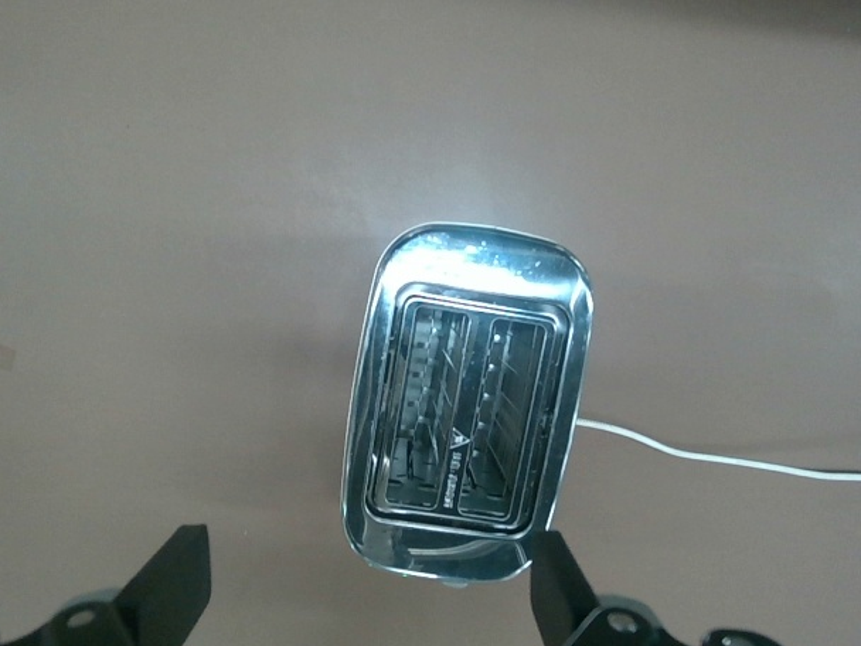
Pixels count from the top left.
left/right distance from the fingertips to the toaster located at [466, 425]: 5.0cm right
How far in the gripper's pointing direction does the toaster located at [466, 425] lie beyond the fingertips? 21.0cm
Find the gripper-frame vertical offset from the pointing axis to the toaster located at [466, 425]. 2.2cm down
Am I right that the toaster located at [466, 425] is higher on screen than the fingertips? yes
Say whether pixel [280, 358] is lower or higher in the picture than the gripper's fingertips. higher
